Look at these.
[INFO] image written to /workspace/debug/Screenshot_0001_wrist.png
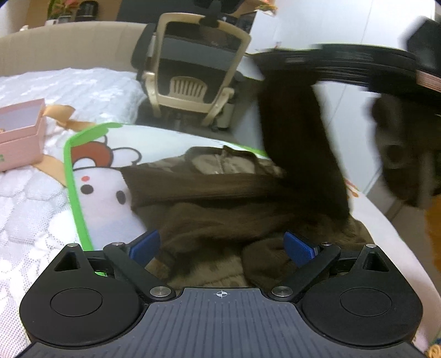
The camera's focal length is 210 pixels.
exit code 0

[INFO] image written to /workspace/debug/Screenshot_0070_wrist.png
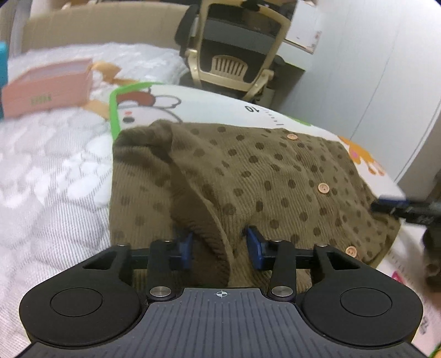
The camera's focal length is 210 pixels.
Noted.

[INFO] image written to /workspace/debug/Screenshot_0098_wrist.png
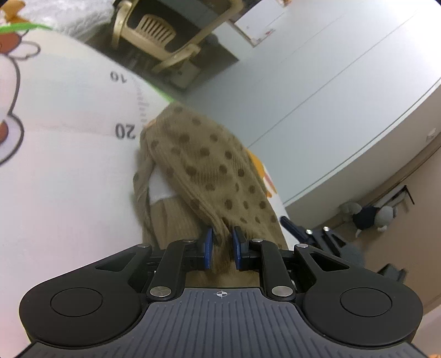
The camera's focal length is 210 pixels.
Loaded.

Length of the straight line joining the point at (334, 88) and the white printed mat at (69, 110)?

I get 95.9 centimetres.

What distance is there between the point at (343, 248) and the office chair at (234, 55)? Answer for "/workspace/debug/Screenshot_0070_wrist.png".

Looks like 108.7 centimetres.

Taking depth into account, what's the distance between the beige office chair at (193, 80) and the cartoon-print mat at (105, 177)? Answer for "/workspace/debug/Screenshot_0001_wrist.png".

~89.1 centimetres

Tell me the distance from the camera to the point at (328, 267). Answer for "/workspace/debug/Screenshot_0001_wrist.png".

Around 7.4 centimetres.

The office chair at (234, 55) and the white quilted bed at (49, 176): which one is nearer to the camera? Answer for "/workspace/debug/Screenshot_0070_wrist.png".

The white quilted bed is closest.

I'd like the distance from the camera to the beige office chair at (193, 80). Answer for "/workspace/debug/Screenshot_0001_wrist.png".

That's 98.4 centimetres.

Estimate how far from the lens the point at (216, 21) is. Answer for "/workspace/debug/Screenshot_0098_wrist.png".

Its depth is about 75.4 centimetres.

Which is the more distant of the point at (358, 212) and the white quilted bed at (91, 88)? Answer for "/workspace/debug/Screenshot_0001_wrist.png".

That would be the white quilted bed at (91, 88).

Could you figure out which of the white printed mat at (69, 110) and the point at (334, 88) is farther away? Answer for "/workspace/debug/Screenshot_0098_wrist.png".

The more distant is the point at (334, 88).

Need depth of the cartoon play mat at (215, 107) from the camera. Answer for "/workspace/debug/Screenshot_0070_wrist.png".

About 35.5 centimetres from the camera.

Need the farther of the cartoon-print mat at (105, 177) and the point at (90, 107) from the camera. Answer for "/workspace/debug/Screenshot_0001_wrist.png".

I think the point at (90, 107).

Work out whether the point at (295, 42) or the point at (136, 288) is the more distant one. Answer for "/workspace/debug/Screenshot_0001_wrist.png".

The point at (295, 42) lies farther out.

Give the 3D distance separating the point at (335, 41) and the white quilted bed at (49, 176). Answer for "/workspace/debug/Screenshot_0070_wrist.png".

Just about 160.6 centimetres.

